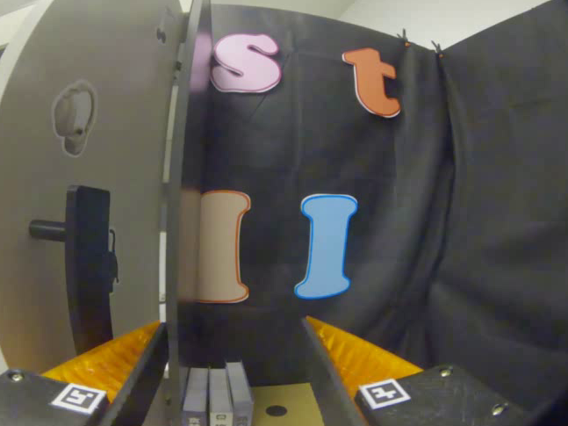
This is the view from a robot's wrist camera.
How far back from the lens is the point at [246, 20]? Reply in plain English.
Approximately 0.681 m.
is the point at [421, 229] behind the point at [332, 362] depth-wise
Yes
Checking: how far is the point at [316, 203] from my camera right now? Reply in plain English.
Estimated at 0.729 m.
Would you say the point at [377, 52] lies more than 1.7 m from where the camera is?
No
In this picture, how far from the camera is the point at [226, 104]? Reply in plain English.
Close to 0.668 m.
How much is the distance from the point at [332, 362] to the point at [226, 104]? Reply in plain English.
I'd say 0.704 m.
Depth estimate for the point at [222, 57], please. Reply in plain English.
0.663 m or so.
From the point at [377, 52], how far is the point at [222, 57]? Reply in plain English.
Looks like 0.530 m.
